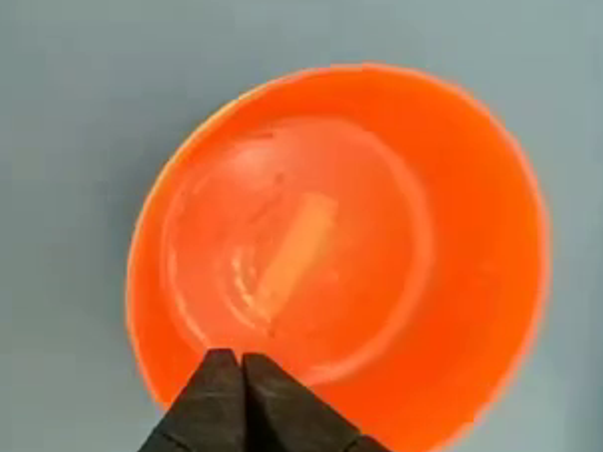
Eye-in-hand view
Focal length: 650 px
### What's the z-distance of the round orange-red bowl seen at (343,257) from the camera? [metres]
0.215

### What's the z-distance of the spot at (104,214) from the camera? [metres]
0.214

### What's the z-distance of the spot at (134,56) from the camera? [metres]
0.210

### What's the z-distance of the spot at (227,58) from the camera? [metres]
0.221

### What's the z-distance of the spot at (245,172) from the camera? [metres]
0.205

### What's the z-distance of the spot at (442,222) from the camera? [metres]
0.213

